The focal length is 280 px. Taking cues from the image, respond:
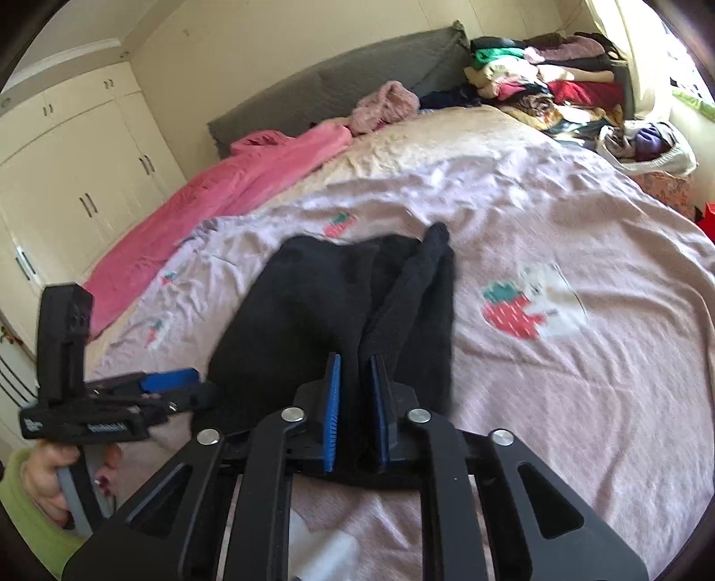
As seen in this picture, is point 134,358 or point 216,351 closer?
point 216,351

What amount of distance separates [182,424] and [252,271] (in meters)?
0.270

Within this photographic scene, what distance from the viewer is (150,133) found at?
1.895 m

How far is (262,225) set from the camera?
56.2 cm

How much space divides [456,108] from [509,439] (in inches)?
63.36

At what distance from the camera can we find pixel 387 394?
0.090m

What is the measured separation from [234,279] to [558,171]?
1.839 feet

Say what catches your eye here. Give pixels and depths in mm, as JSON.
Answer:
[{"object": "grey headboard", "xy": [335, 85], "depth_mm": 1526}]

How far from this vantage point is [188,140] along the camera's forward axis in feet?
6.852

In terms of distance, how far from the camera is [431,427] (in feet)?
0.231

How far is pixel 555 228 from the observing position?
0.232 metres

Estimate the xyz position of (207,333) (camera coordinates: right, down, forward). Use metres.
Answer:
(-0.211, 0.057, 0.347)

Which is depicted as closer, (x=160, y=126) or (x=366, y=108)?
(x=366, y=108)

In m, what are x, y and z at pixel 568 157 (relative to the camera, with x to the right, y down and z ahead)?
(0.382, -0.246, 0.334)

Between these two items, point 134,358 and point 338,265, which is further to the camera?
point 134,358

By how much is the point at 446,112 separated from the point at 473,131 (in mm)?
619

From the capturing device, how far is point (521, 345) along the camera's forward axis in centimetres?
16.9

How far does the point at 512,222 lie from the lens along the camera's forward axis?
261 millimetres
